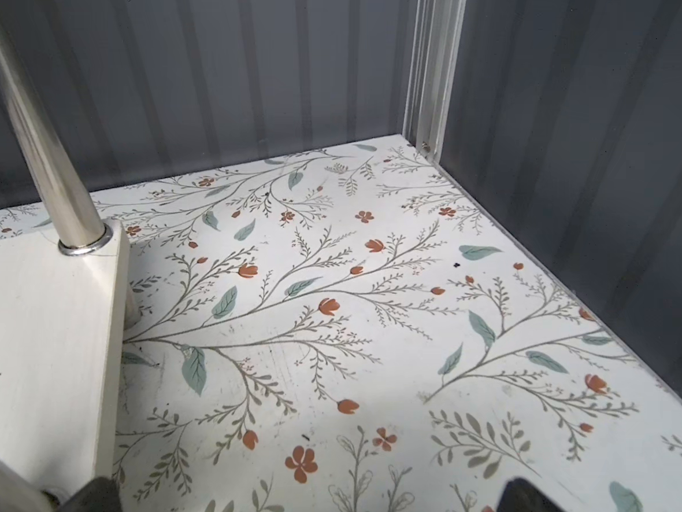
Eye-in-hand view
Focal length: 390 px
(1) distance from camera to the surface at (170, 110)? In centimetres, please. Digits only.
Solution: 41
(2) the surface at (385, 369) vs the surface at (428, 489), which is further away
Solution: surface at (385, 369)
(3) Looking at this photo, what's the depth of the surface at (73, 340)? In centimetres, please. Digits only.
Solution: 17
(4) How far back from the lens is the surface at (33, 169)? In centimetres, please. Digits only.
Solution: 19
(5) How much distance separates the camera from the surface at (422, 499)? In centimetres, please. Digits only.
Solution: 19
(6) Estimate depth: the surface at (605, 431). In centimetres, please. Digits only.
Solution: 21
